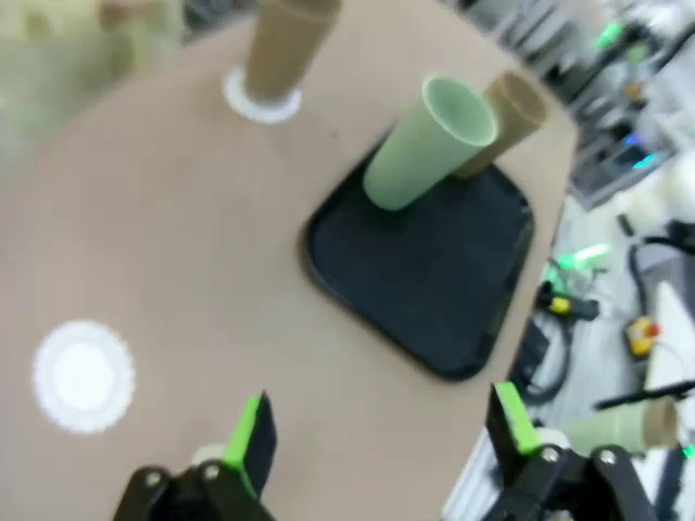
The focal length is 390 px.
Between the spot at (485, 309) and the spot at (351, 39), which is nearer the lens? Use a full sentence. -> Checking the spot at (351, 39) against the spot at (485, 309), the one with less depth is the spot at (485, 309).
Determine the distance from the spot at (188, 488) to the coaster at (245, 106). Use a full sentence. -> Going straight from the spot at (188, 488) to the coaster at (245, 106) covers 0.449 meters.
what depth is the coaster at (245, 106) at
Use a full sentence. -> The coaster at (245, 106) lies at roughly 0.446 meters from the camera.
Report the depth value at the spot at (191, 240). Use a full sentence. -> The spot at (191, 240) lies at roughly 0.370 meters from the camera.
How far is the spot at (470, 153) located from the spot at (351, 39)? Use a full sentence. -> From the spot at (470, 153) to the spot at (351, 39) it is 0.365 meters.
